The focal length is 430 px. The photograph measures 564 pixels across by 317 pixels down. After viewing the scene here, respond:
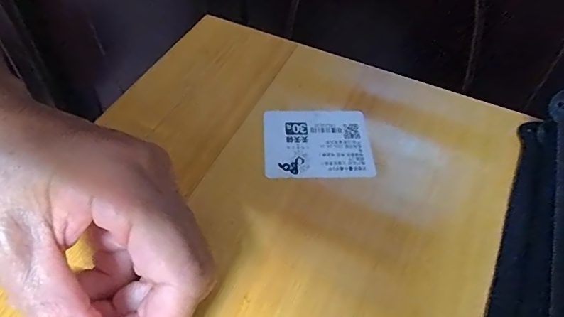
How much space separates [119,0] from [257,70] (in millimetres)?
361

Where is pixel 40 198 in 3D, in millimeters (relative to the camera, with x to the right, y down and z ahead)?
(-79, 13, 140)

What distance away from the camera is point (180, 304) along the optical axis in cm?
13.8

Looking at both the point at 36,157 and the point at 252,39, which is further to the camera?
the point at 252,39

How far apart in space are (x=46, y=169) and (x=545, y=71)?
0.419 metres

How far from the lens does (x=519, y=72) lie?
0.406 m

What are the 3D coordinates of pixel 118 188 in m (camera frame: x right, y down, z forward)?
(-0.052, 0.010, 0.137)

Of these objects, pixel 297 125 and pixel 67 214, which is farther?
pixel 297 125

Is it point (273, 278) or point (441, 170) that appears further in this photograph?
point (441, 170)

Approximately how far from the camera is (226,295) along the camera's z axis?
185mm

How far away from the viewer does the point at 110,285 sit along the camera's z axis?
172mm

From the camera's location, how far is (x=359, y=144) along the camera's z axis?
245 mm

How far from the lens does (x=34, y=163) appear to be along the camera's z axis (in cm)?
13.8

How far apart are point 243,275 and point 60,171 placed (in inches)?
3.47

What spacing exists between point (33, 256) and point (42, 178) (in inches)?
1.00

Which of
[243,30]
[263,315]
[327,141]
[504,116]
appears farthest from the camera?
[504,116]

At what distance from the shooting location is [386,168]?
0.522 metres

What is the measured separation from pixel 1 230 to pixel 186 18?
1.664ft

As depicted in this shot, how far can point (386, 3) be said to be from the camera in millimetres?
424

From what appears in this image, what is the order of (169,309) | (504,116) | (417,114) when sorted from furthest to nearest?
(417,114)
(504,116)
(169,309)

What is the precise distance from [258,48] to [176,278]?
22.7cm

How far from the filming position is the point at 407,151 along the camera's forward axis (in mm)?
495

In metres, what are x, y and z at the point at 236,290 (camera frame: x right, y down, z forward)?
(-0.020, 0.057, 0.186)
